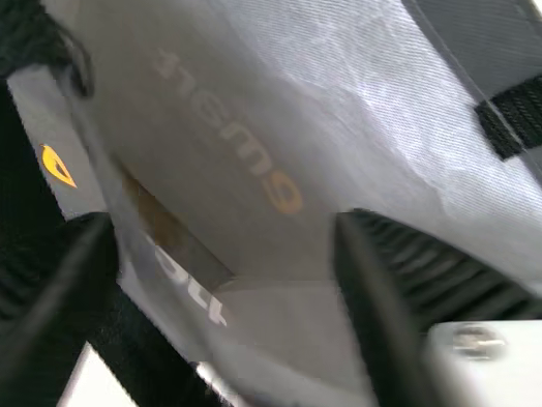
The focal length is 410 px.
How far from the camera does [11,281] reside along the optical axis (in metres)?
0.081

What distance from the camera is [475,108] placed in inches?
5.66

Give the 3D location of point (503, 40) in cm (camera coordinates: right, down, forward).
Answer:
(7.7, -5.4, 13.5)

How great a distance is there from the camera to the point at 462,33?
0.141 meters

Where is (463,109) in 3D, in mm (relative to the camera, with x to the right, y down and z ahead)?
(68, -33, 145)

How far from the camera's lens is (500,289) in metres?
0.080

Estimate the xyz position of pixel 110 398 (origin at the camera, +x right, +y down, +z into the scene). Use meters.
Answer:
(-0.159, 0.193, 0.397)

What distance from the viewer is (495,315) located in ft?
0.244

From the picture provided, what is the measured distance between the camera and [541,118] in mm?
143

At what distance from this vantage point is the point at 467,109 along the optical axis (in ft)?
0.473

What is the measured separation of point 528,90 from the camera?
14.0cm

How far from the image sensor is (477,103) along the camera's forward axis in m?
0.144
